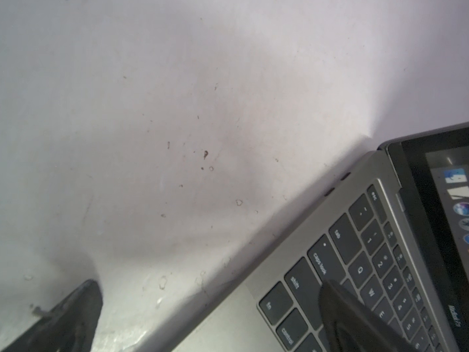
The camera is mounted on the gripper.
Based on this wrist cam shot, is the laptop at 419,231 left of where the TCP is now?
Nope
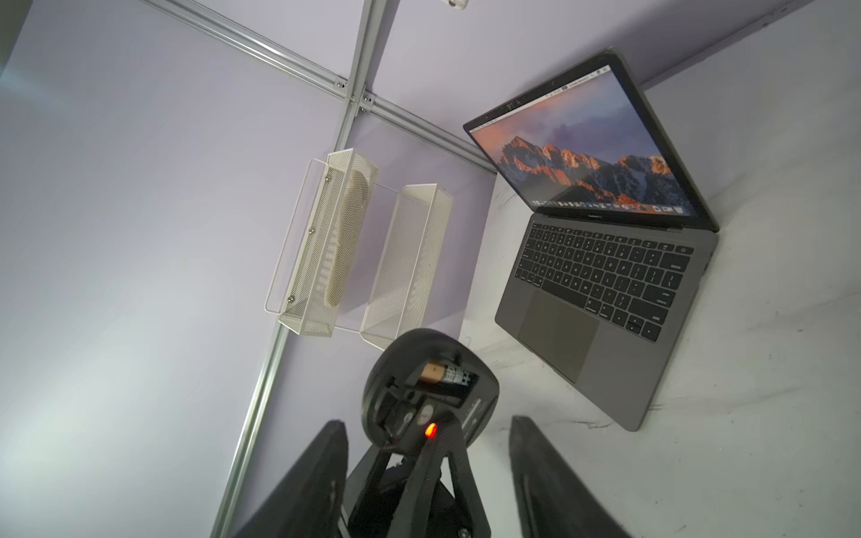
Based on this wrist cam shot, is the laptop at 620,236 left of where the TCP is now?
Nope
